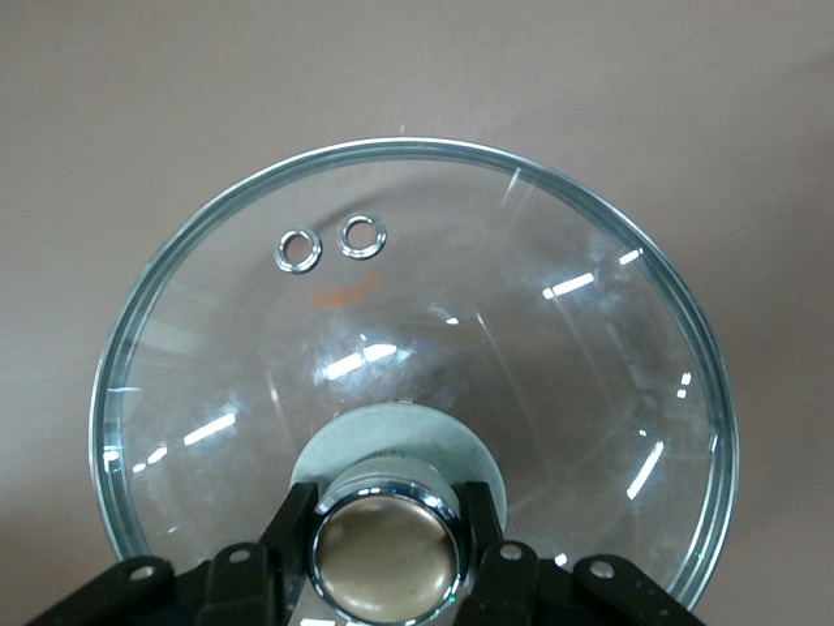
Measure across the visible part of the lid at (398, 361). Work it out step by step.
True size: about 22.7 cm
Endpoints: (109, 341), (727, 384)
Size in the image = sqrt((727 - 109)^2 + (384 - 341)^2) = 619 px
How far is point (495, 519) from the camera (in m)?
0.134
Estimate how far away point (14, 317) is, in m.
0.276
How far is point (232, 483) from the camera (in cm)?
22.4
